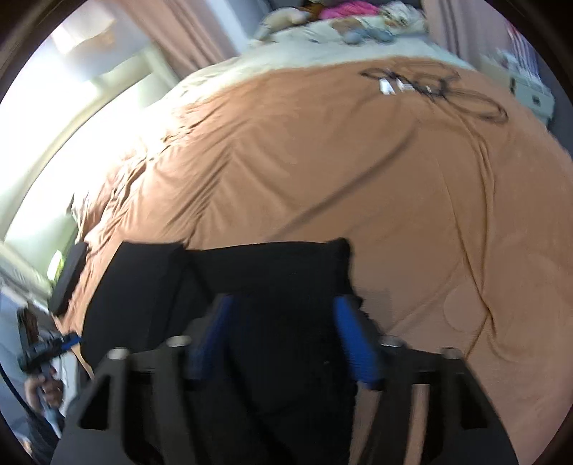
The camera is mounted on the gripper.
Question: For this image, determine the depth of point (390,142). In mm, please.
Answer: Somewhere near 357 mm.

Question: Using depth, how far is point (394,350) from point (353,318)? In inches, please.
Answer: I get 1.0 in.

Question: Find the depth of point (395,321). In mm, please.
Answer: 215 mm, roughly.

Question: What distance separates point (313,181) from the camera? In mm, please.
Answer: About 378 mm from the camera.

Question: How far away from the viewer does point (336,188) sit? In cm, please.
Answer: I'd estimate 34.8 cm.

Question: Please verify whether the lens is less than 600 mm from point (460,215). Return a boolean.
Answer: True

